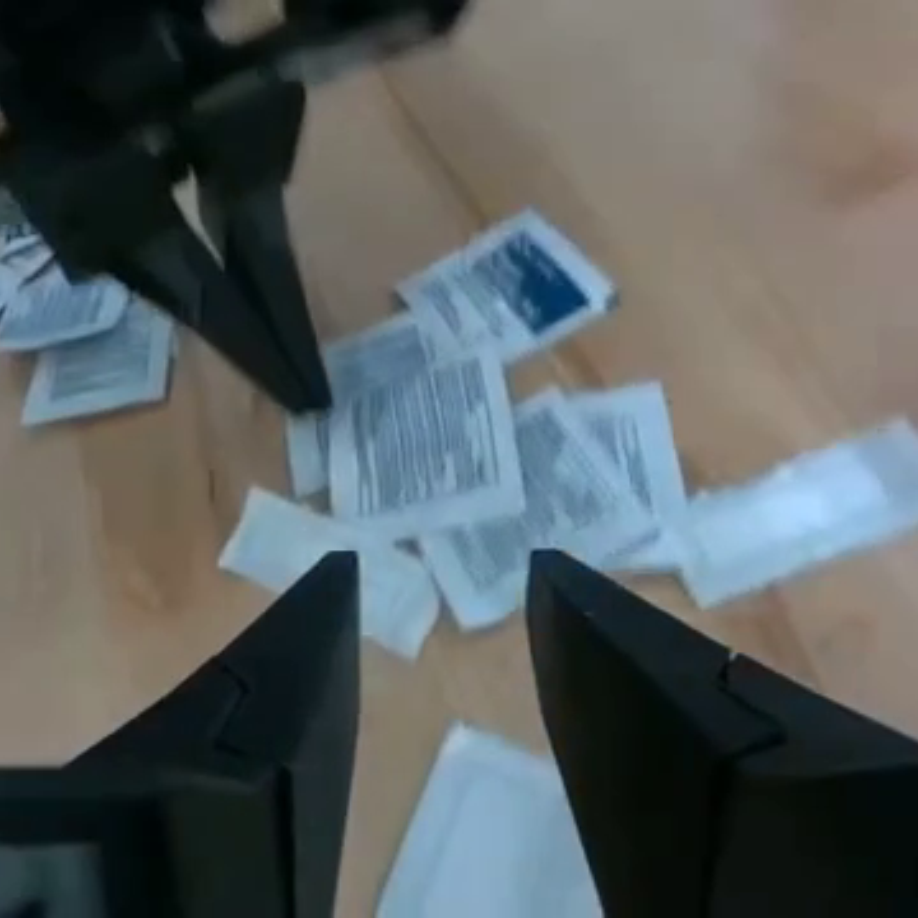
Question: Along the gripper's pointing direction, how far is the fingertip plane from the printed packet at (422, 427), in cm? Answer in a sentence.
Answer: The forward offset of the printed packet at (422, 427) from the gripper's fingertips along the gripper's pointing direction is 11.5 centimeters.

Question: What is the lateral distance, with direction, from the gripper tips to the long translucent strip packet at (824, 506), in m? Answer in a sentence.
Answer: For the fingers to line up with the long translucent strip packet at (824, 506), the hand should shift 0.085 meters right.

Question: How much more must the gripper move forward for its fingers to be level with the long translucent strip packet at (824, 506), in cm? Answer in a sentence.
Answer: Measured along the approach axis, the fingertips are short of the long translucent strip packet at (824, 506) by 6.9 centimeters.

